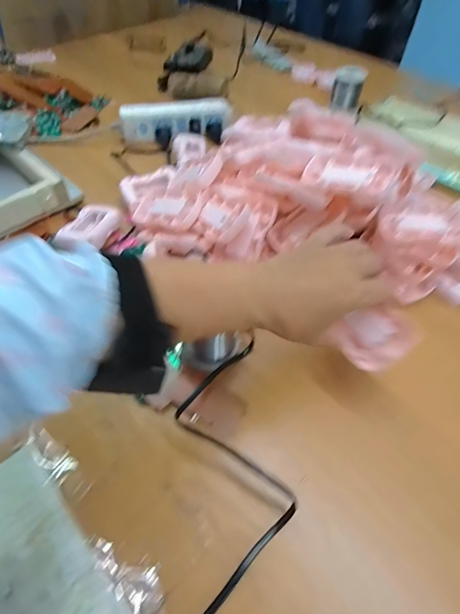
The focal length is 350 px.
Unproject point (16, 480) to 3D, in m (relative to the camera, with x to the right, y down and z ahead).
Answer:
(-0.165, 0.134, 0.274)

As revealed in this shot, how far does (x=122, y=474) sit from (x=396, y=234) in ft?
1.19

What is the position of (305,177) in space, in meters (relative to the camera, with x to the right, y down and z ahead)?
(0.083, -0.142, 0.388)

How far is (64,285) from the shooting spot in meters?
0.17

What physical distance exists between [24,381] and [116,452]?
0.16m

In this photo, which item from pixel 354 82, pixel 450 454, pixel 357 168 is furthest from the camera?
pixel 354 82

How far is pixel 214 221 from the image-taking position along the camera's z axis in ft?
1.29

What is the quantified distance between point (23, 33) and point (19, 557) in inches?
50.32

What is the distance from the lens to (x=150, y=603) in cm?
23.5

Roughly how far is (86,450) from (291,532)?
178 millimetres

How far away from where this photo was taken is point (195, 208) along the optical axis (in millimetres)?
407

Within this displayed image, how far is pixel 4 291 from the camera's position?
6.21 inches

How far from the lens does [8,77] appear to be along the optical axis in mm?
699

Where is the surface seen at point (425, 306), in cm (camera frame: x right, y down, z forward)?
(22.4, -0.1, 40.5)

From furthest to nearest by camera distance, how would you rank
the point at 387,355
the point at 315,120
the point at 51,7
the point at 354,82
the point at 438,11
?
the point at 438,11 → the point at 51,7 → the point at 354,82 → the point at 315,120 → the point at 387,355

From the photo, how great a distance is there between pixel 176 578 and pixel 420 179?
595 mm

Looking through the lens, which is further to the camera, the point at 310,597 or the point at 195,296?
the point at 310,597

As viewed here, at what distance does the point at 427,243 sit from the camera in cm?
39.2

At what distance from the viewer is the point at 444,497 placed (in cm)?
31.5

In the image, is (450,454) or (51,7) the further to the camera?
(51,7)

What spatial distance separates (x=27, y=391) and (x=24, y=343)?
0.03m

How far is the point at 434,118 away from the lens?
2.088ft

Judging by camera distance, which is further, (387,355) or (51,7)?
(51,7)
